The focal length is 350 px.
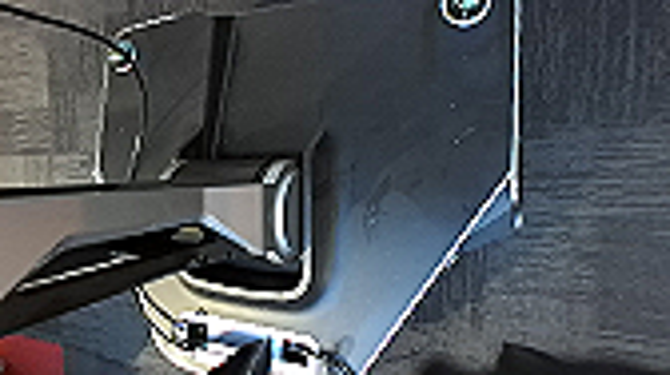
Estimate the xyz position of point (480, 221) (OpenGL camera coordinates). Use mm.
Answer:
(175, -35, -391)

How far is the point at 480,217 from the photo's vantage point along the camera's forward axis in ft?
1.268

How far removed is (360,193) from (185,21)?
1.348 ft

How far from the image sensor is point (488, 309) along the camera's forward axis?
26.78 inches

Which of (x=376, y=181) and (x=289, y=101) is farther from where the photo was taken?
(x=289, y=101)

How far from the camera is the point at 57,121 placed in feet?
3.391

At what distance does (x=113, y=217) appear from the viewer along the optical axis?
0.230 m

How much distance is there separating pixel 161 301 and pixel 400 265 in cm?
37.6

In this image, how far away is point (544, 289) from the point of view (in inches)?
25.28

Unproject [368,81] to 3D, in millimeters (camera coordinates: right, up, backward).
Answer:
(55, 139, -444)

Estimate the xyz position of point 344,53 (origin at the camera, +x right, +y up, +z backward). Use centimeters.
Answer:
(2.6, 18.1, -45.9)

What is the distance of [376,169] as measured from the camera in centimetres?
43.1

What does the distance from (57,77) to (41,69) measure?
7.6cm

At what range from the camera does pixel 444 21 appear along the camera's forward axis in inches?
16.24

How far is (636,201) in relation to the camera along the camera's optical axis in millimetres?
584

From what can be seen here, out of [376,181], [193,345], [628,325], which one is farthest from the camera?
[628,325]

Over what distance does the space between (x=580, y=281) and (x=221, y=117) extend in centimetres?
68.7

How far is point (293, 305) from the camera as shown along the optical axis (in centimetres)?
45.4

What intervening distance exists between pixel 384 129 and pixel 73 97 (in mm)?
1011

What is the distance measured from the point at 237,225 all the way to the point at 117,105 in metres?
0.425

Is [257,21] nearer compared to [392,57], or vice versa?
[392,57]

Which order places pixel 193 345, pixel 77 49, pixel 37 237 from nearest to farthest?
1. pixel 37 237
2. pixel 193 345
3. pixel 77 49

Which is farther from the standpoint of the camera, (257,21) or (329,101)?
(257,21)
